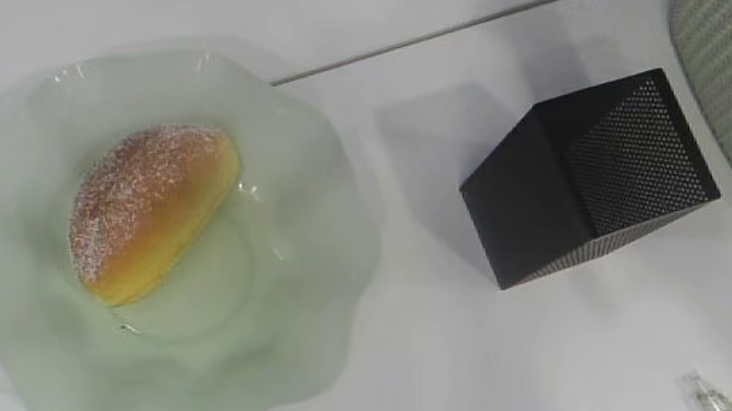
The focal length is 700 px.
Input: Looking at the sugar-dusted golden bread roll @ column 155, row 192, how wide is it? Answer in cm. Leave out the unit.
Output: 6.4
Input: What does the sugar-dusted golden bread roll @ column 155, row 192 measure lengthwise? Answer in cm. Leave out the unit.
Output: 10.7
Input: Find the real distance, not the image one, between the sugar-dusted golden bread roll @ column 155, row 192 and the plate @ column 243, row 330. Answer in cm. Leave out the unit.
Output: 10.0
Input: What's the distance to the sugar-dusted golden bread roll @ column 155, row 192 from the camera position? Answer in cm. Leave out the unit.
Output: 35.5
